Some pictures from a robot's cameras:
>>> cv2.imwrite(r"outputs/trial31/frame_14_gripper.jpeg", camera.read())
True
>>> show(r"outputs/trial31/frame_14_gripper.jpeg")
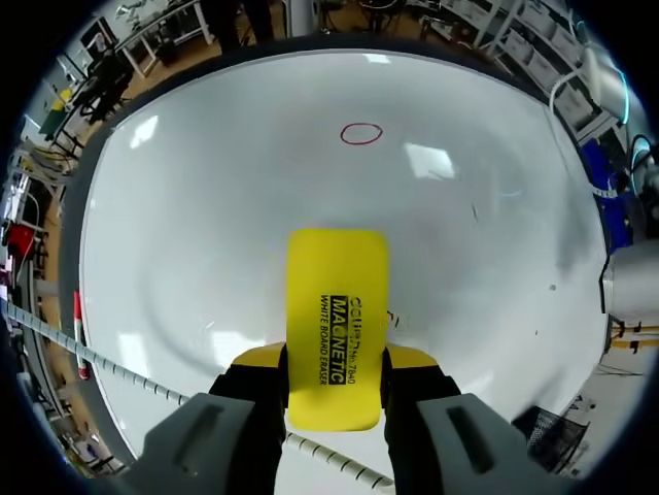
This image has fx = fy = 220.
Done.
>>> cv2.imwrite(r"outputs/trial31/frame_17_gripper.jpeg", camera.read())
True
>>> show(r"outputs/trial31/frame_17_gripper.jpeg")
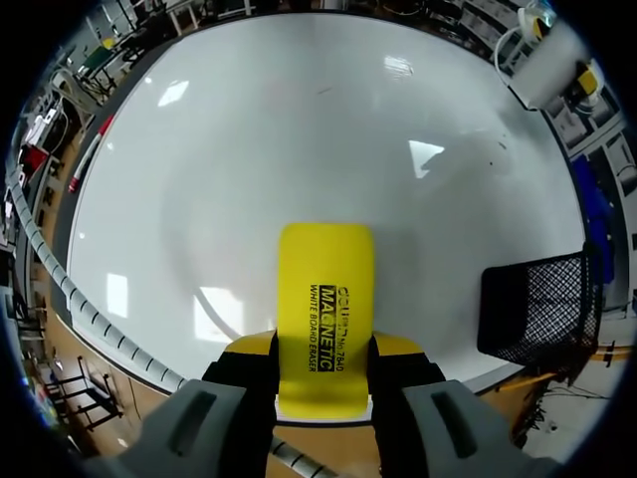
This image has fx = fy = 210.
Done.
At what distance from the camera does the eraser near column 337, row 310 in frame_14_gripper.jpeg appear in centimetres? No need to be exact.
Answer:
9 cm.
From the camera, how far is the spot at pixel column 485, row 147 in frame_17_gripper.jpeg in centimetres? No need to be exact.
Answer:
16 cm.
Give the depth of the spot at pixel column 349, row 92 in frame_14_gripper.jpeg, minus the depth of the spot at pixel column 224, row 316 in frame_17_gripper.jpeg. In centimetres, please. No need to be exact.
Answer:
5 cm.
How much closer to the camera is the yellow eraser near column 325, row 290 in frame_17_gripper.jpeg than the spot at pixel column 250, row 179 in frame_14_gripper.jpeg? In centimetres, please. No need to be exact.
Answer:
5 cm.
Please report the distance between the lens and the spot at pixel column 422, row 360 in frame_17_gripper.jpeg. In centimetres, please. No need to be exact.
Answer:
7 cm.
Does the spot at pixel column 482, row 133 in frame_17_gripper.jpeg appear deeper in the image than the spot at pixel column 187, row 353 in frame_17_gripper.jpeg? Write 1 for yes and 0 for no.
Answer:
1
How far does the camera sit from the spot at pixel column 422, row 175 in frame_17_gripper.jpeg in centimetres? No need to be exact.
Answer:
15 cm.
